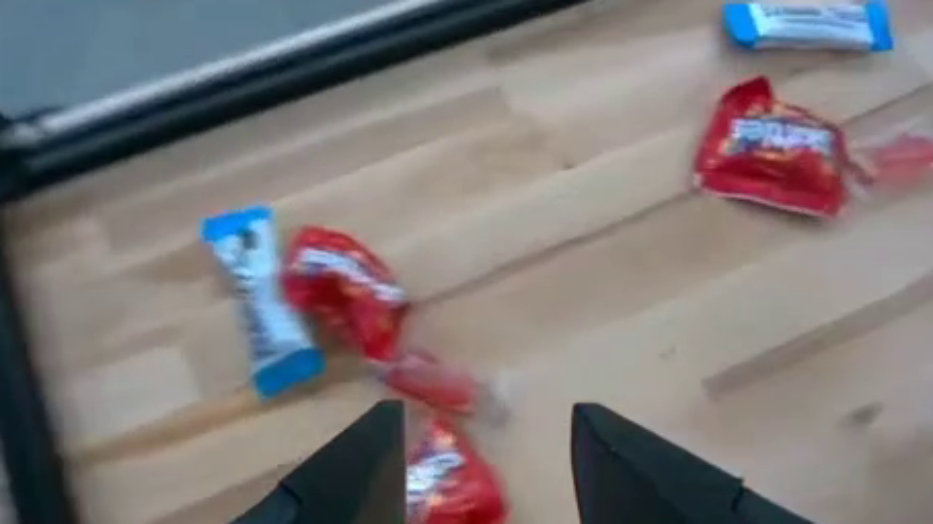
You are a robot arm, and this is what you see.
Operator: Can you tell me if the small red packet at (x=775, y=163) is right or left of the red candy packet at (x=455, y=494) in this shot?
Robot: Right.
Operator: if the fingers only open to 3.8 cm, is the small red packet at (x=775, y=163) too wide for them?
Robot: Yep.
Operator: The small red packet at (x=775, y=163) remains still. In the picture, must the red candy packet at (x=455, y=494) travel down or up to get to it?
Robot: Up.
